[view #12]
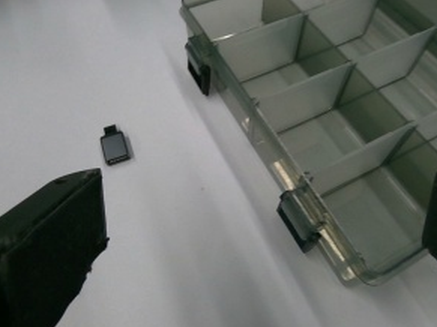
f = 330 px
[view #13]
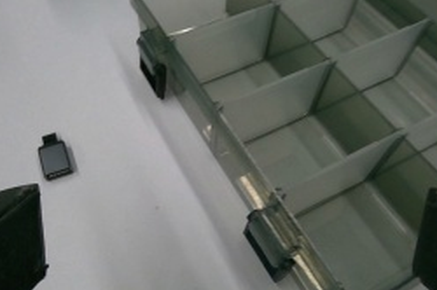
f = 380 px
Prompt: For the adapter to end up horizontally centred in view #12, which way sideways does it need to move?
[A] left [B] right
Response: [B] right

